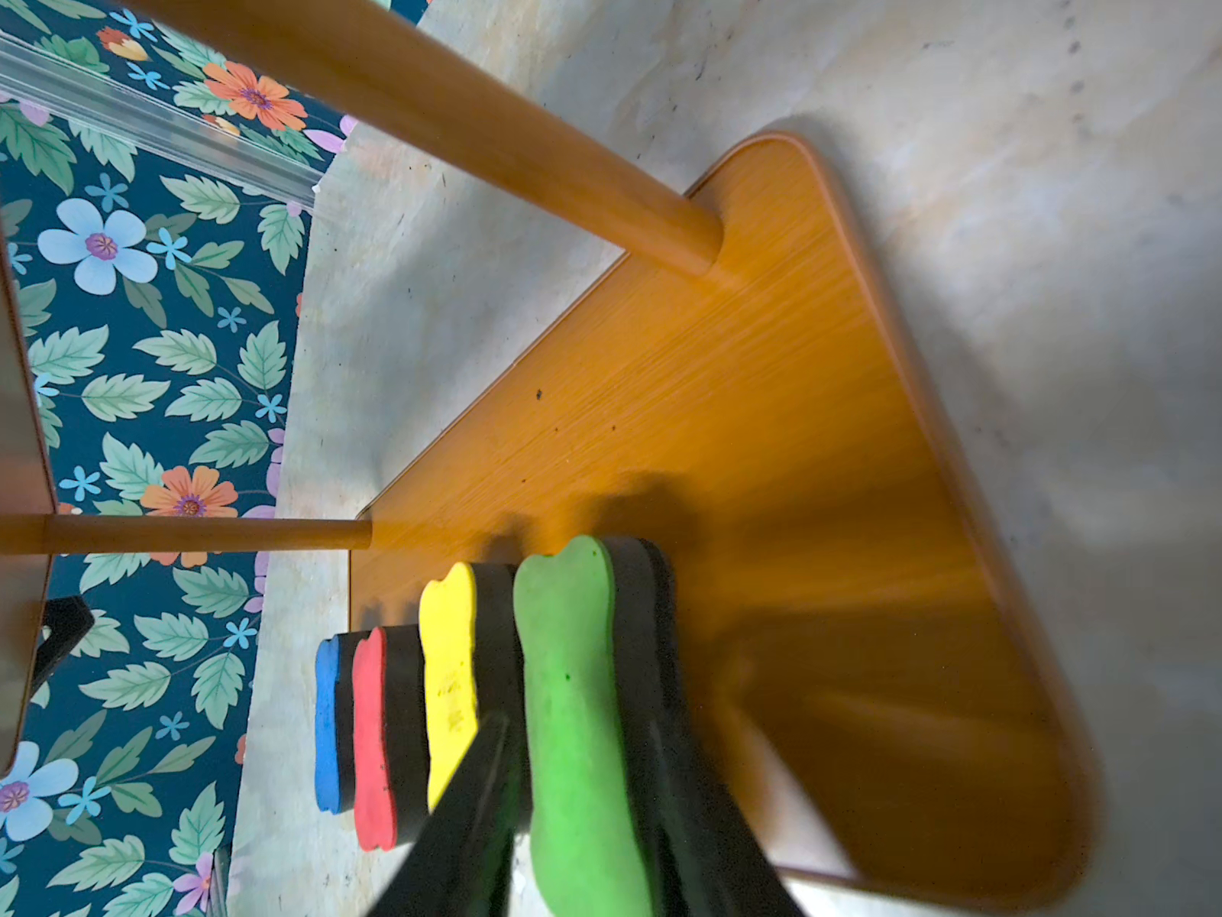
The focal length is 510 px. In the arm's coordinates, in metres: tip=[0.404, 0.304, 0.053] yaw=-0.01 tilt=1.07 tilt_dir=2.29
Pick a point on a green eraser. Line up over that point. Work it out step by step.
Green eraser: pixel (564, 650)
Spot straight below the gripper: (609, 730)
Gap right in the image: about -0.013 m
Gap up in the image: about 0.013 m
Image right, in the arm's axes = (cos(yaw), sin(yaw)) = (cos(-0.01), sin(-0.01)) = (1.000, -0.010)
Image up, in the arm's axes = (-sin(yaw), cos(yaw)) = (0.010, 1.000)
Move = gap right * image right + gap up * image up = -0.013 * (1.000, -0.010) + 0.013 * (0.010, 1.000) = (-0.013, 0.013) m
Goal = tip + move = (0.404, 0.304) + (-0.013, 0.013) = (0.391, 0.317) m
Distance to move = sqrt((-0.013)^2 + 0.013^2) = 0.018 m
Lined up to begin with (within 0.02 m)? 0.018 < 0.02, so yes
